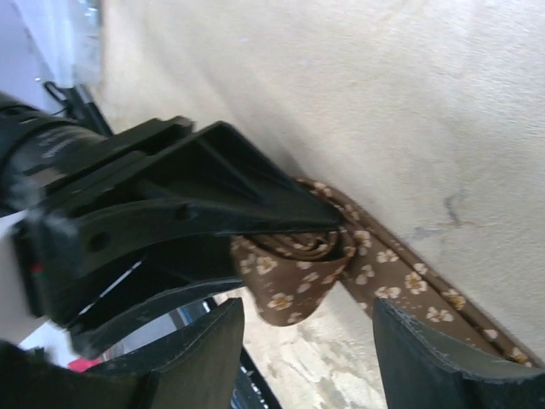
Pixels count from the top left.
Operator: How far is the spot at pixel (255, 351) from where the picture was taken? Tell me briefly.
Robot: 0.329 m or so.
Operator: Distance, the spot at pixel (176, 187) to the spot at pixel (406, 135)? Tell me briefly.
Robot: Just about 0.102 m.
Operator: What's the depth of the spot at pixel (406, 135) in this frame? Tell me briefly.
Robot: Estimated at 0.151 m.
